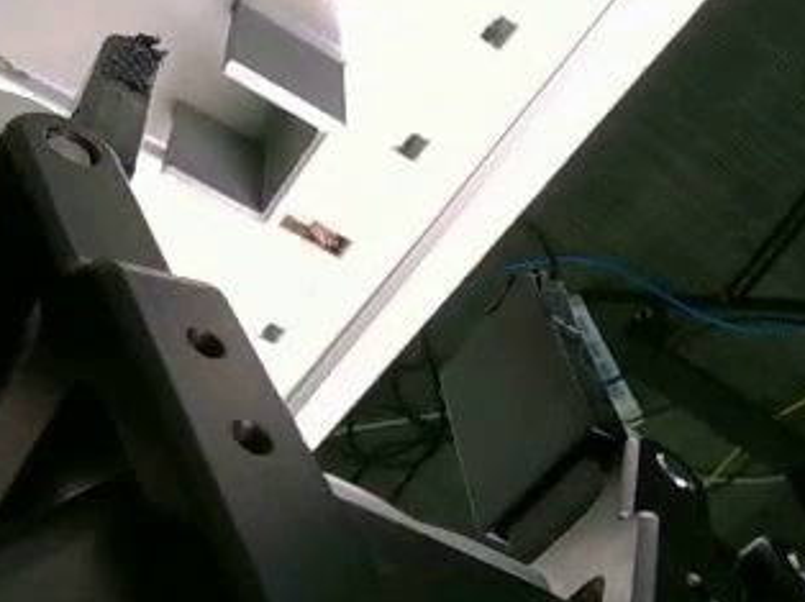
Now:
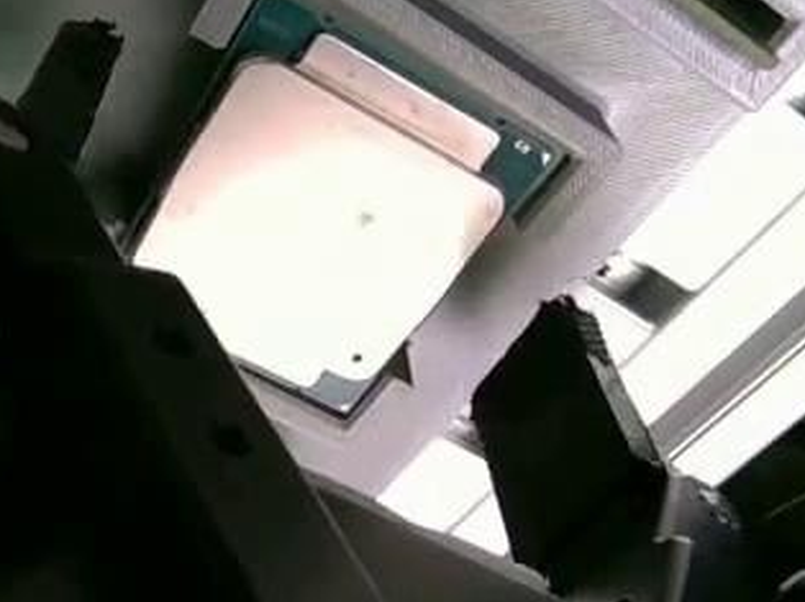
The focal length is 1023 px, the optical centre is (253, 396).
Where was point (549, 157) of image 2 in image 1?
out of view
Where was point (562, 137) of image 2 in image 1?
out of view
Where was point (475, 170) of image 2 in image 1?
out of view
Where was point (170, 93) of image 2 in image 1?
out of view
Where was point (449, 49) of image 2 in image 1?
out of view
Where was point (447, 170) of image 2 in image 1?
out of view
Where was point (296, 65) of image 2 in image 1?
out of view
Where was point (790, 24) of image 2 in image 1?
out of view
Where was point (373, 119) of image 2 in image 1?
out of view
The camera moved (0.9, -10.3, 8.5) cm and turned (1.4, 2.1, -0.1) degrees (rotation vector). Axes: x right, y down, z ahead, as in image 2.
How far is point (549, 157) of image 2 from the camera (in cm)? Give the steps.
Match in image 1: out of view, so can't triangulate
Depth ≈ 13.8 cm
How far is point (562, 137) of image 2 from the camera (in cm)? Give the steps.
Match in image 1: out of view, so can't triangulate
Depth ≈ 13.6 cm
